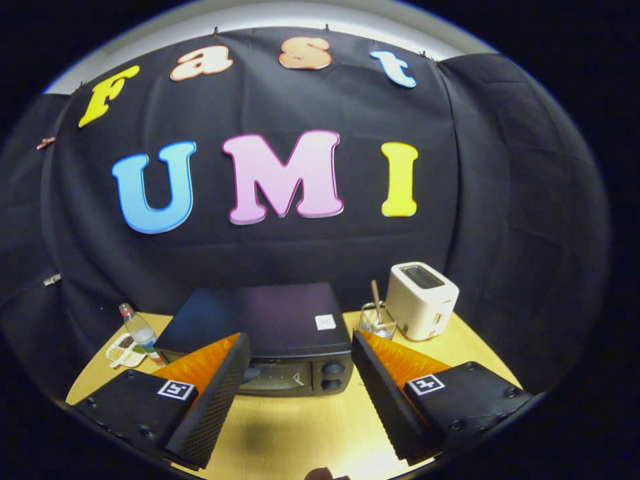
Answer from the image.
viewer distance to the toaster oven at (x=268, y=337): 29.6 centimeters.
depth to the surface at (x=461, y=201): 77.9 centimeters.
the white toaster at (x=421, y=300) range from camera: 44.0 centimeters.
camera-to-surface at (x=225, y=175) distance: 57.0 centimeters.
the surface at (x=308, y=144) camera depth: 60.2 centimeters.
